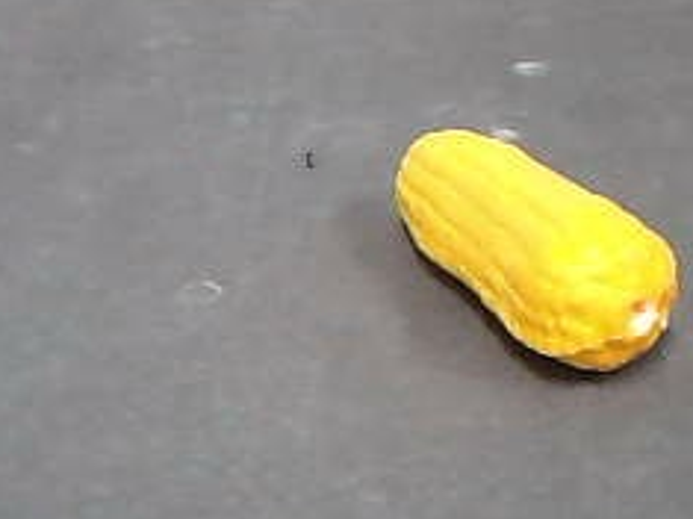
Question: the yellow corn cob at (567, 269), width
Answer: Roughly 1.8 inches

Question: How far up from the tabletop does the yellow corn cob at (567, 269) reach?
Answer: Roughly 1.6 inches

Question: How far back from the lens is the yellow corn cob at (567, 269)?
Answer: Roughly 14.1 inches

